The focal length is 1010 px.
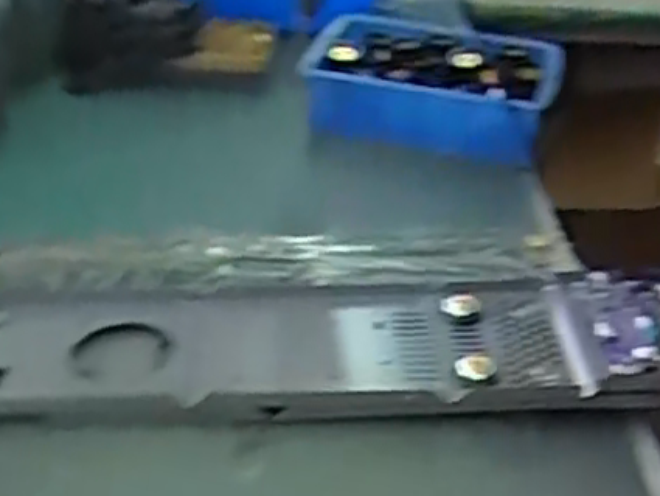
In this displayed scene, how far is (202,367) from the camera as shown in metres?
0.809

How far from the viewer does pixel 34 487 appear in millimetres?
748

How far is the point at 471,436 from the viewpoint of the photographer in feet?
2.568

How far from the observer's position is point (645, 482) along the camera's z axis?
758mm

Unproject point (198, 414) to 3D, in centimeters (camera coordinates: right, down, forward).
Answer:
(-10.1, 12.8, 77.9)

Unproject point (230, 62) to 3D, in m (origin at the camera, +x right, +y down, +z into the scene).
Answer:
(-0.141, -0.263, 1.444)

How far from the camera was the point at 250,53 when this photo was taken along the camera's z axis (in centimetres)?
143.8

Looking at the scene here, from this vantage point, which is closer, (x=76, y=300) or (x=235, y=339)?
(x=235, y=339)

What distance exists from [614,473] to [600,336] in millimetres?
115

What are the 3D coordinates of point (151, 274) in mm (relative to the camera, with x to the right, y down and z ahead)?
(-168, 25, 955)

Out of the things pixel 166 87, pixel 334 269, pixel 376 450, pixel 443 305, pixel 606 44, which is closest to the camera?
pixel 376 450

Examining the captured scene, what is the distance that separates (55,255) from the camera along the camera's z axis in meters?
0.987

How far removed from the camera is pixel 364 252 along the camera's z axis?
0.995m

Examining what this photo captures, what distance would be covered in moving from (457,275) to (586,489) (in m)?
0.284

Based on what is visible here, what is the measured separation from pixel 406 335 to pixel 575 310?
14.8cm

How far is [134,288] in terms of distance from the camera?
931 millimetres

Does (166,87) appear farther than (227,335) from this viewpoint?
Yes

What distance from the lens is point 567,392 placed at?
0.781 metres

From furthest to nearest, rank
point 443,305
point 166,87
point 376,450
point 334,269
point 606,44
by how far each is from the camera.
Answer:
1. point 606,44
2. point 166,87
3. point 334,269
4. point 443,305
5. point 376,450

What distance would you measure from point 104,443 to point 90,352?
108 millimetres

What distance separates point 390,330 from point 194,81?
747 millimetres

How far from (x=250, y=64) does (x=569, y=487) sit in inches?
34.01

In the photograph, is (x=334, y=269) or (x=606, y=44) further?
(x=606, y=44)
